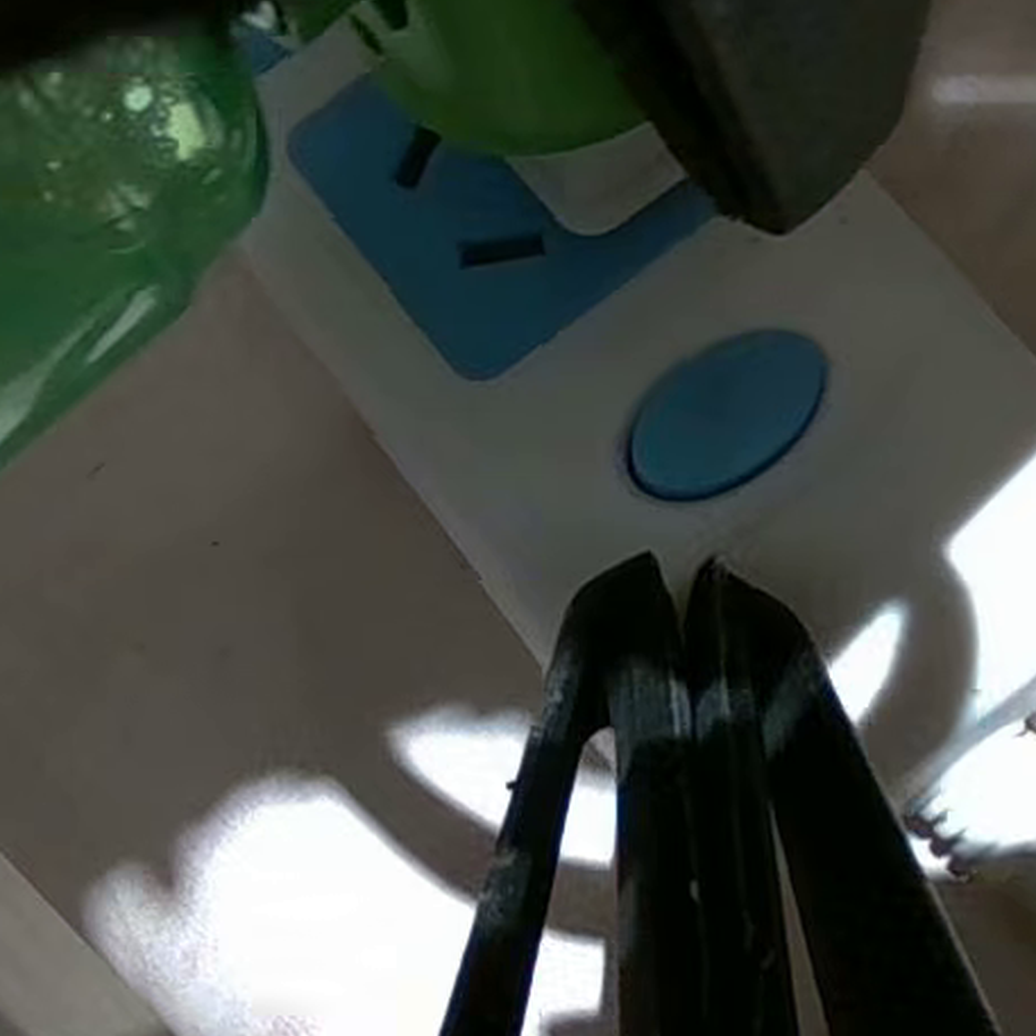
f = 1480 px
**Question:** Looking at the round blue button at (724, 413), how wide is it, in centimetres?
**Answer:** ~1.3 cm

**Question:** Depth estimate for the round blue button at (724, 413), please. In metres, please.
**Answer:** ~0.135 m

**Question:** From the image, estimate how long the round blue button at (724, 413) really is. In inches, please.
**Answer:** ~0.8 in

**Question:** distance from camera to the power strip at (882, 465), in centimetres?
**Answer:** ~13.2 cm

